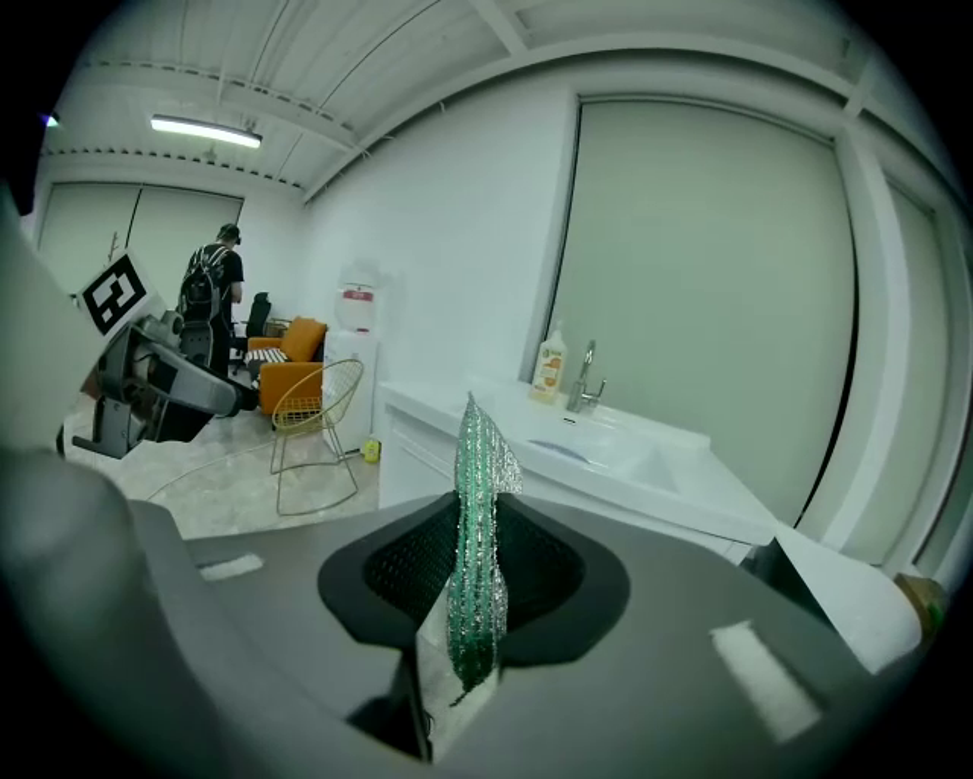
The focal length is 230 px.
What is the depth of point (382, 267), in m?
1.41
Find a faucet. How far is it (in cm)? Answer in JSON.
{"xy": [579, 396], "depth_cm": 77.2}
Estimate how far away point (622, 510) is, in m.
0.35
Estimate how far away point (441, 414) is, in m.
0.52
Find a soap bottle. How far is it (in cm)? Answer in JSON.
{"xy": [552, 353], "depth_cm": 77.5}
